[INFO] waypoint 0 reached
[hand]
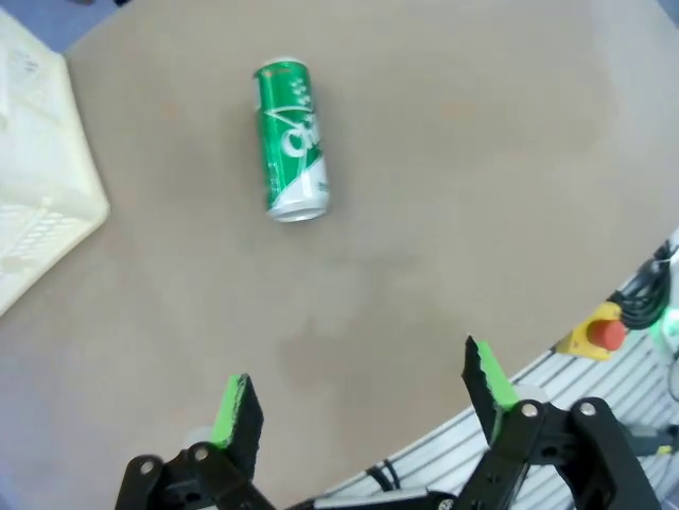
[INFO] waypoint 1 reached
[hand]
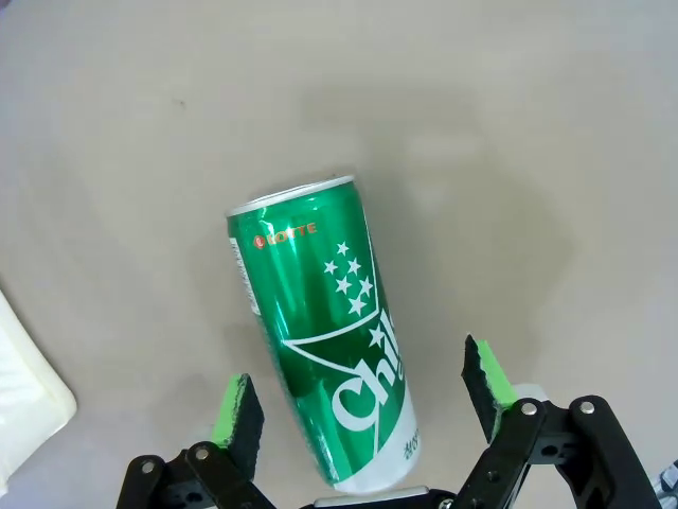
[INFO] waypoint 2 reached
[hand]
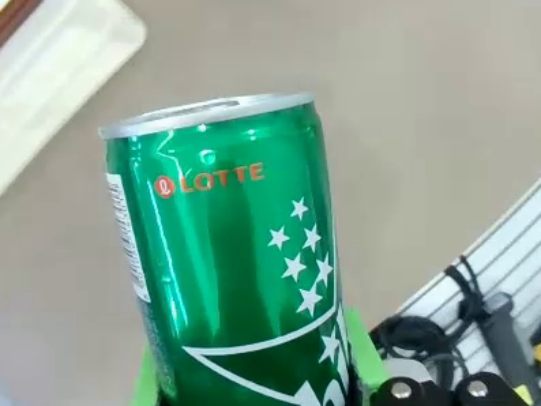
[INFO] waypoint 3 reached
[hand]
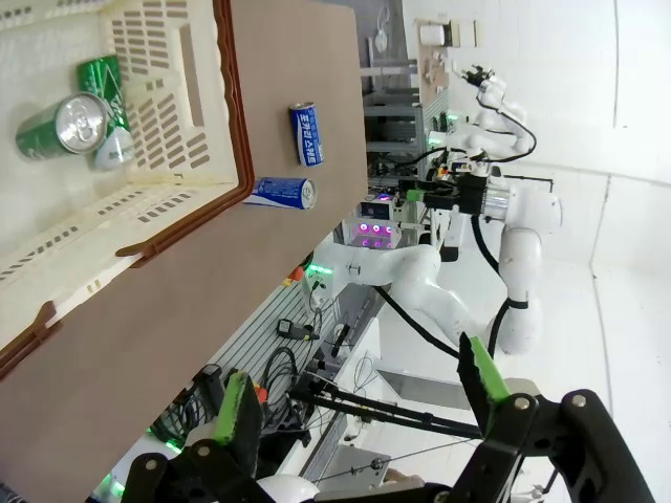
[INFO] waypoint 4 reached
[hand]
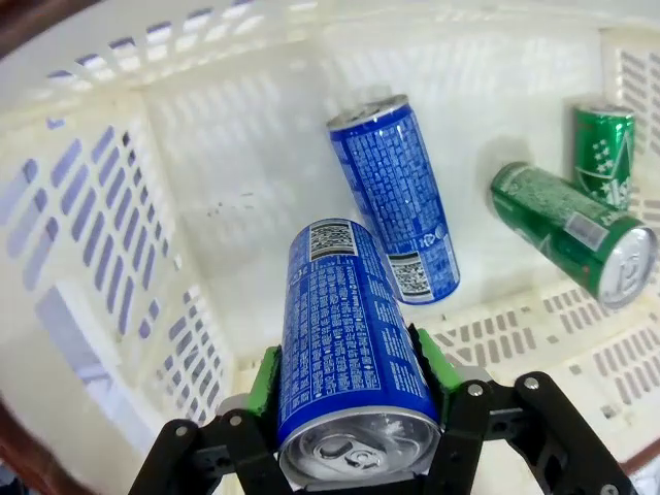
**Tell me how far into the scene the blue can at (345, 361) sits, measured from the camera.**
approximately 4.5 in

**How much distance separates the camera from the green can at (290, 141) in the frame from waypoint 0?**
approximately 11.3 in

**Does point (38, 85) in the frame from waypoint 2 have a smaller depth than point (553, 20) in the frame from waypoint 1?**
no

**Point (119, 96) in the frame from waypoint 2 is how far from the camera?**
approximately 16.4 in

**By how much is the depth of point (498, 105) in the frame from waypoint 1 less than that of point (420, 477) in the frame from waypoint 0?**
12.1 in

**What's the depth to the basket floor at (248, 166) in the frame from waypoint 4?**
approximately 9.4 in

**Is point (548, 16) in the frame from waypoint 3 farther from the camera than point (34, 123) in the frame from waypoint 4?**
yes

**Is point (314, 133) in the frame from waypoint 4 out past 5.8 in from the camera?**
yes

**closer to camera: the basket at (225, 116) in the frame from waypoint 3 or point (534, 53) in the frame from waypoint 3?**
the basket at (225, 116) in the frame from waypoint 3

